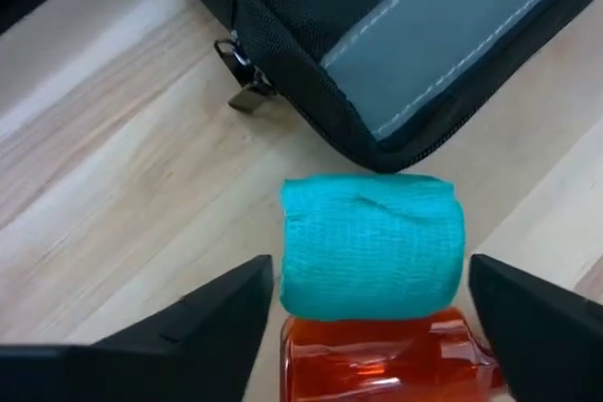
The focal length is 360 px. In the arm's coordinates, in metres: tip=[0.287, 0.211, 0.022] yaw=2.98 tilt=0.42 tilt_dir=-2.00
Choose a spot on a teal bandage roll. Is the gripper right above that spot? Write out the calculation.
Teal bandage roll: pixel (374, 227)
Going straight down, the gripper lands at: (375, 267)
Offset right in the picture ≈ -0.002 m
Offset up in the picture ≈ 0.012 m
Picture right, in the arm's axes = (cos(yaw), sin(yaw)) = (cos(2.98), sin(2.98)) = (-0.987, 0.161)
Picture up, in the arm's axes = (-sin(yaw), cos(yaw)) = (-0.161, -0.987)
Move = offset right * picture right + offset up * picture up = -0.002 * (-0.987, 0.161) + 0.012 * (-0.161, -0.987) = (0.000, -0.012) m
New position = tip + move = (0.287, 0.211) + (0.000, -0.012) = (0.287, 0.199) m
Length of the move = sqrt(0.000^2 + (-0.012)^2) = 0.012 m
Lined up (within 0.02 m)? 0.012 < 0.02, so yes
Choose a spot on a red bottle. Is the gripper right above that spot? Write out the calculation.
Red bottle: pixel (411, 361)
Going straight down, the gripper lands at: (375, 267)
Offset right in the picture ≈ 0.014 m
Offset up in the picture ≈ -0.032 m
Picture right, in the arm's axes = (cos(yaw), sin(yaw)) = (cos(2.98), sin(2.98)) = (-0.987, 0.161)
Picture up, in the arm's axes = (-sin(yaw), cos(yaw)) = (-0.161, -0.987)
Move = offset right * picture right + offset up * picture up = 0.014 * (-0.987, 0.161) + (-0.032) * (-0.161, -0.987) = (-0.009, 0.034) m
New position = tip + move = (0.287, 0.211) + (-0.009, 0.034) = (0.278, 0.245) m
Length of the move = sqrt((-0.009)^2 + 0.034^2) = 0.035 m
Lined up (within 0.02 m)? 0.035 >= 0.02, so no
